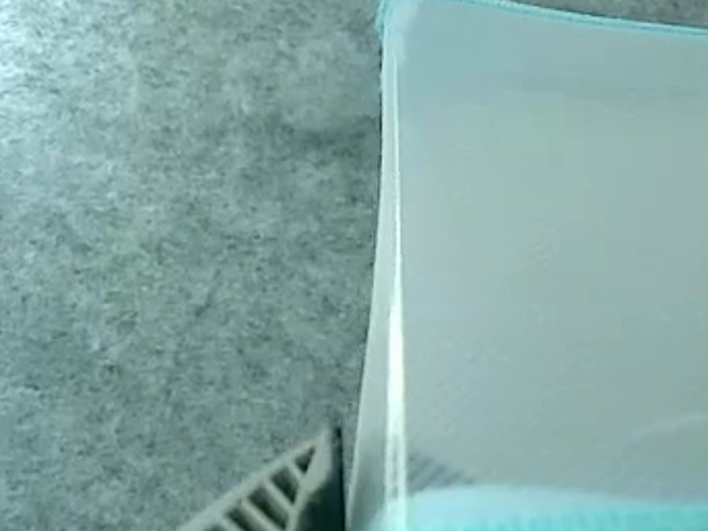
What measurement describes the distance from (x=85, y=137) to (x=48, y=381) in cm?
6.9

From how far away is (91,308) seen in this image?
0.231 m

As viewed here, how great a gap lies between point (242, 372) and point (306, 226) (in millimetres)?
44

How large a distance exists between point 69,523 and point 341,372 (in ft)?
0.224

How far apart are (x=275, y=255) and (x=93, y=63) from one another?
0.253 ft

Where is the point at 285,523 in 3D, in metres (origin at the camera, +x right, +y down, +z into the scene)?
(-0.008, 0.031, 0.110)

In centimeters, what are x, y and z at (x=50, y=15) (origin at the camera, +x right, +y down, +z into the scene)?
(-8.3, -6.8, 27.6)

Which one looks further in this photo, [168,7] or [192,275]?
[168,7]

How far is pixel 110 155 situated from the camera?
253mm

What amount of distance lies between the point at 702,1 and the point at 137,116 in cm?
17.7

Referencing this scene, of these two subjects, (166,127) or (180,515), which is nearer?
(180,515)

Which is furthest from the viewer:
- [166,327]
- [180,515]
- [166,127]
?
[166,127]

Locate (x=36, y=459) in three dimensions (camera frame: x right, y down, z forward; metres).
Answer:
(-0.070, 0.043, 0.212)

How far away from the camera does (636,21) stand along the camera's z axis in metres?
0.285

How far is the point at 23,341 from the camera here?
0.226 meters

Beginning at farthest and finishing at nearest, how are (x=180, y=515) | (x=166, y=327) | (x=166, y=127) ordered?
(x=166, y=127)
(x=166, y=327)
(x=180, y=515)

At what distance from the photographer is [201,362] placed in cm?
22.5

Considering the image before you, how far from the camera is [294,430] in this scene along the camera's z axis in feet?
0.712

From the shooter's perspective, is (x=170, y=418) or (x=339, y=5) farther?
(x=339, y=5)

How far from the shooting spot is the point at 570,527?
9.5 cm

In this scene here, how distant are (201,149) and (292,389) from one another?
0.073 m

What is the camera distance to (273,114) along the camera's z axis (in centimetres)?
26.3

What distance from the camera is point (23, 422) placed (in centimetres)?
21.6
